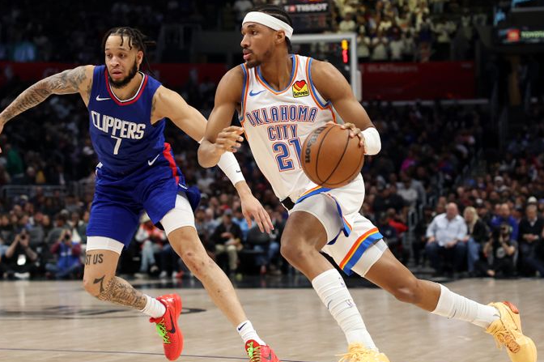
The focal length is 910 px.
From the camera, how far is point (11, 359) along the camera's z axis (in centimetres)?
612

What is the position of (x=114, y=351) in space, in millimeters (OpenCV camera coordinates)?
(-1124, 1214, 6509)

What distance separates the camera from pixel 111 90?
5.86m

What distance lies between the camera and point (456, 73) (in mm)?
25307

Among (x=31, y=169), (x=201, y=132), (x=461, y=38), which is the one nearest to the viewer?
(x=201, y=132)

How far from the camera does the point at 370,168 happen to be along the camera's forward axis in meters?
20.5

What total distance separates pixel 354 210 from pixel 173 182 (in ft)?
4.90

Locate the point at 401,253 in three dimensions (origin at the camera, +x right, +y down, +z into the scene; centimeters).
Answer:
(232, 130, 1632)

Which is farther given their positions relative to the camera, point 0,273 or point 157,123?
point 0,273

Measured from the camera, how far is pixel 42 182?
21.7 metres

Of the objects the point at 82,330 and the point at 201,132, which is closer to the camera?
the point at 201,132

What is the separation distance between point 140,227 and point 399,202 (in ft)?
16.2

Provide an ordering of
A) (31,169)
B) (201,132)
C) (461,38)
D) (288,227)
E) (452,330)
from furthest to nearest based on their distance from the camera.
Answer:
(461,38) > (31,169) > (452,330) > (201,132) > (288,227)

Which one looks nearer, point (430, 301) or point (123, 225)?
point (430, 301)

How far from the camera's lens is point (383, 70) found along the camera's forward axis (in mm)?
25213

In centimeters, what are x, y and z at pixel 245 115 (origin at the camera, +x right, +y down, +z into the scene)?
(-15, -37, 512)

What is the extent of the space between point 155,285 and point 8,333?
653cm

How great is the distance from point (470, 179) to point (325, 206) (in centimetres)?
1609

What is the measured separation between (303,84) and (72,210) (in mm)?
14391

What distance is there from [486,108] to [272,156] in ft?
66.5

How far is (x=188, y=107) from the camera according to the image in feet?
18.9

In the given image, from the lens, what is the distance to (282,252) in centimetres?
474

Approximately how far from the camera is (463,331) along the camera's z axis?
7.38m
